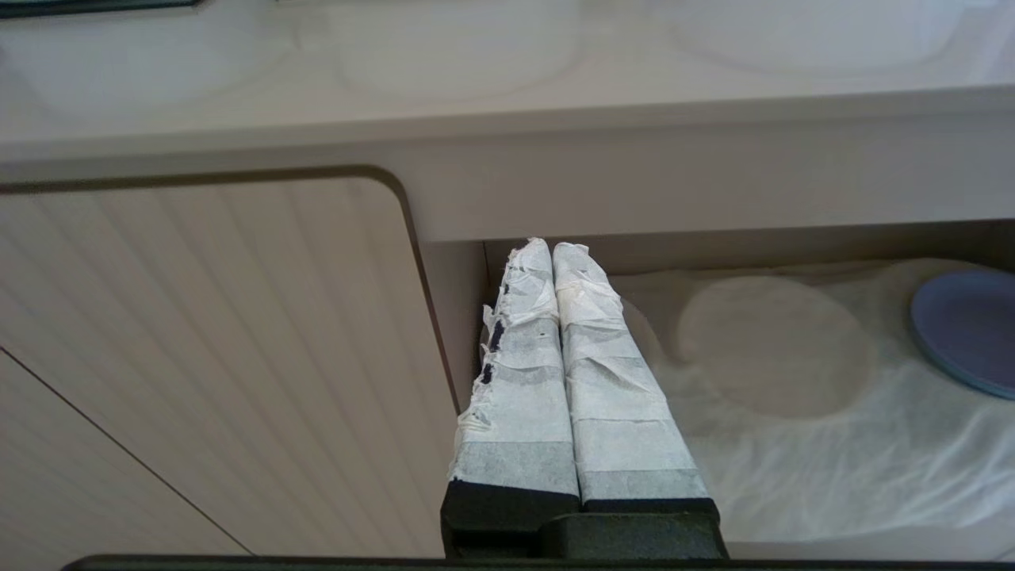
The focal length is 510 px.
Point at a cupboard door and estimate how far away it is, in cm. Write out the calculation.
Pixel: (199, 358)
Endpoints: (28, 367), (442, 367)
Apparent size = 442 − 28 = 414 px
True size ≈ 37.8 cm
Depth = focal length × true size ÷ apparent size = 510 × 37.8 ÷ 414 = 46.6 cm
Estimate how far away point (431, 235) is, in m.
0.363
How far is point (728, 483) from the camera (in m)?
0.625
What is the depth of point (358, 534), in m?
0.713
